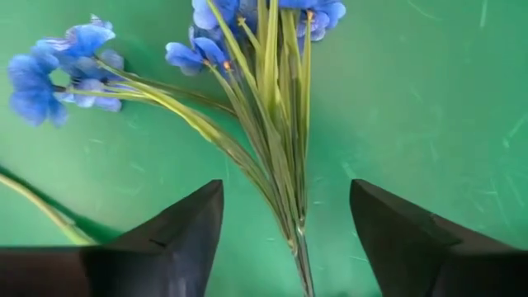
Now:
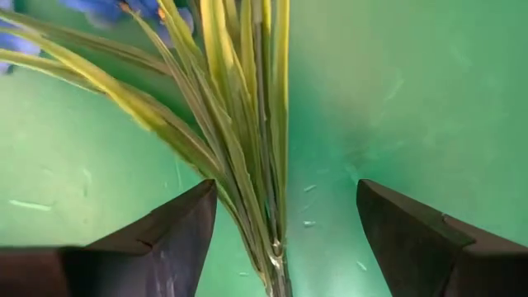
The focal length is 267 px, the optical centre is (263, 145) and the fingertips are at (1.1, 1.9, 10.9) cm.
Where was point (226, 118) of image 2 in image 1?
[276, 136]
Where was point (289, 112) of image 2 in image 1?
[309, 132]
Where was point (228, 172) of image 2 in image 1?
[267, 170]
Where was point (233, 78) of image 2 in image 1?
[279, 111]
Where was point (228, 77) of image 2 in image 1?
[276, 111]
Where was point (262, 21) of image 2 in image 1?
[296, 77]
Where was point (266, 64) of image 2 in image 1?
[298, 103]
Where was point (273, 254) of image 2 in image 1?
[299, 226]
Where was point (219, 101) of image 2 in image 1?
[270, 125]
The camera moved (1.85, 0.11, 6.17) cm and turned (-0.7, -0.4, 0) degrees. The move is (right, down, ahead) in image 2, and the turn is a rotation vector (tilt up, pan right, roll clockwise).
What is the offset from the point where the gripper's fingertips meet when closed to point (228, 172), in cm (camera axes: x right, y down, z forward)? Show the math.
In image 1: (267, 170)
Lens distortion: small
Without the rotation = (267, 170) rotated by (0.7, 0.4, 0) degrees = (269, 167)
Parallax in x = 269 - 228 = 41 px
Pixels from centre = 269 - 263 = 6 px
Depth = (focal length * move right - pixels from centre * move ahead) / parallax = (267 * 1.85 - 6 * 6.17) / 41 = (493.95 - 37.02) / 41 = 456.93 / 41 = 11.1 cm
Right of the camera = (x - centre x) * depth / focal length = (228 - 263) * 11.1 / 267 = -1.5 cm
Down from the camera = (y - centre y) * depth / focal length = (172 - 145) * 11.1 / 267 = 1.1 cm
Offset = (right, down, depth) - fingertips = (-1.5, 1.1, 11.1) - (1.1, 1.9, 10.9) = (-2.6, -0.8, 0.2) cm
Between the fingers? maybe
